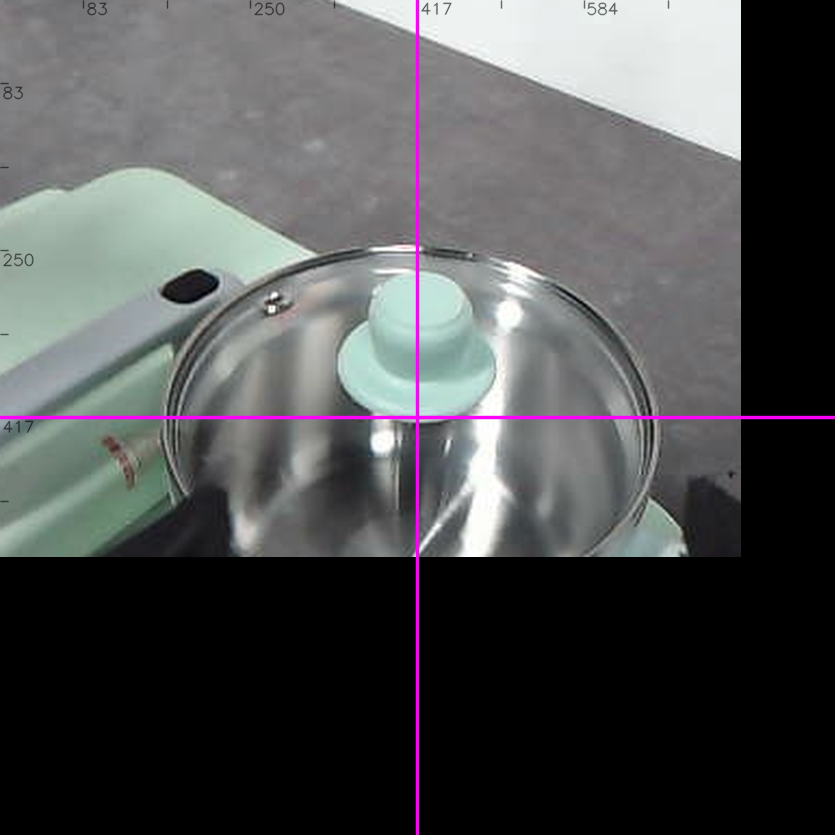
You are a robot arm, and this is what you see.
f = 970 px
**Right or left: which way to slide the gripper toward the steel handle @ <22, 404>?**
left

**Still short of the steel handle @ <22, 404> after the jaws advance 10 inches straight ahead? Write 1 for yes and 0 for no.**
0

